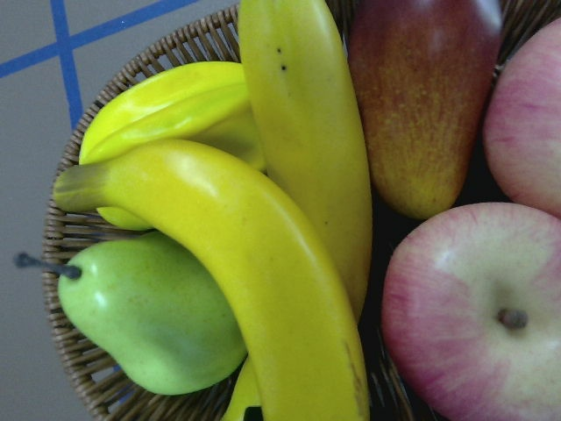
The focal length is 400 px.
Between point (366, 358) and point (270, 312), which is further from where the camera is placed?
point (366, 358)

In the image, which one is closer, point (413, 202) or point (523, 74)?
point (523, 74)

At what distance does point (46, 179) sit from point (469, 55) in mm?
251

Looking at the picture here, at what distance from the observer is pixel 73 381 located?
0.629 ft

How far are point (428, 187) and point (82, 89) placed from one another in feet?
0.74

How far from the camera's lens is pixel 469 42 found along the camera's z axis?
0.497 feet

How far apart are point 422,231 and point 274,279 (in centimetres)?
7.0

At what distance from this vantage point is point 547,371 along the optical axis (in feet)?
0.41

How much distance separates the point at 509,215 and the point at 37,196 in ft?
0.87

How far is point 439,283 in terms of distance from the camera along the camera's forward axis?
13.9cm

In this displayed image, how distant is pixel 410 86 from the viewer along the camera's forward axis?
154 millimetres

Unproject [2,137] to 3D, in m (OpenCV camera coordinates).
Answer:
(-0.187, -0.048, 0.271)

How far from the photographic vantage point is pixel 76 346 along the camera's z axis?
198 mm

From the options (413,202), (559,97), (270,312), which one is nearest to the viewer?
(270,312)

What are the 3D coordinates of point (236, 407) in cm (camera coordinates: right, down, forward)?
(-1.6, 7.1, 14.5)

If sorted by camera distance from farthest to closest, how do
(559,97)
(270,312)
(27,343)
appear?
(27,343) > (559,97) > (270,312)

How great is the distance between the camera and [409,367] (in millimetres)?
143

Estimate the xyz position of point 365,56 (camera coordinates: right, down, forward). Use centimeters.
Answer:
(3.4, -6.2, 16.3)

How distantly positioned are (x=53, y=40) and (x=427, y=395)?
30.3cm

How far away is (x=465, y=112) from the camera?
0.513ft

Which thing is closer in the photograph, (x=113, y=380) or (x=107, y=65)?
(x=113, y=380)

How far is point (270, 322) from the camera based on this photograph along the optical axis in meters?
0.11

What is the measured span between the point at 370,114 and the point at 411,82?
1.9cm
